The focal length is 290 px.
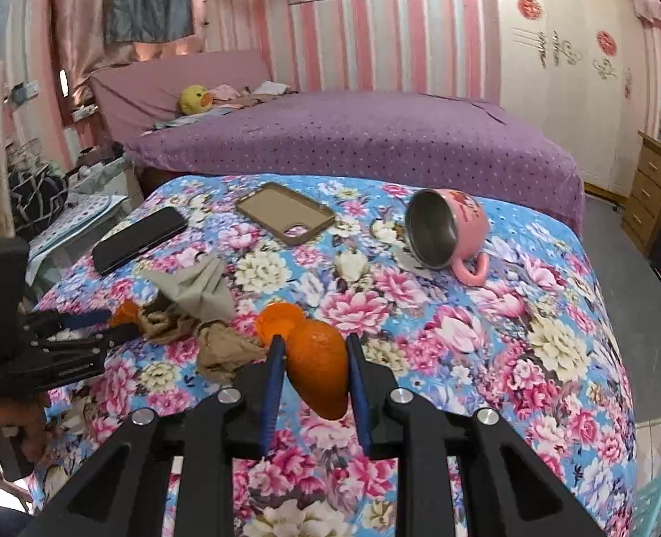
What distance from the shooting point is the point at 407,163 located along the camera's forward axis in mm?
864

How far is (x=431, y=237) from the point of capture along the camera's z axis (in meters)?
0.29

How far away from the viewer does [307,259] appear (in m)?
0.30

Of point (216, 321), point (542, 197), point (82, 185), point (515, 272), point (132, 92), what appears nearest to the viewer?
point (216, 321)

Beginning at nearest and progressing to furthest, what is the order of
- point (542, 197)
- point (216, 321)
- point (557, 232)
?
point (216, 321) → point (557, 232) → point (542, 197)

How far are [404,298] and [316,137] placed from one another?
0.83 meters

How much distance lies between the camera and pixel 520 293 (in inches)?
9.36

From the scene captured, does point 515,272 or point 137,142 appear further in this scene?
point 137,142

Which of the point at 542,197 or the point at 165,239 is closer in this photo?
the point at 165,239

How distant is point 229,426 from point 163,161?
4.669 feet

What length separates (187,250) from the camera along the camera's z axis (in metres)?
0.33

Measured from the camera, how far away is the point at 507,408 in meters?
0.16

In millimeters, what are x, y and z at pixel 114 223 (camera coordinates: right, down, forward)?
(-606, -128, 646)

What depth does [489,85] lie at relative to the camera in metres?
1.87

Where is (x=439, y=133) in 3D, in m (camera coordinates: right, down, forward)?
(0.360, -0.437, 0.825)

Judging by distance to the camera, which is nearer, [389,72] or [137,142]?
[137,142]

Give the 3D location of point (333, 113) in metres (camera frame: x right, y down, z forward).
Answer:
(0.021, -0.667, 1.121)

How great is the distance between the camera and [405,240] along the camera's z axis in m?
0.31

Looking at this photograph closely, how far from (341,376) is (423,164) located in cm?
88.3

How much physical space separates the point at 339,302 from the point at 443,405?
12.5 centimetres

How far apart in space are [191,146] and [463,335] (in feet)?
4.13

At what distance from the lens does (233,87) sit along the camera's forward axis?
203.2cm

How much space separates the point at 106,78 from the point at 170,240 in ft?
5.24
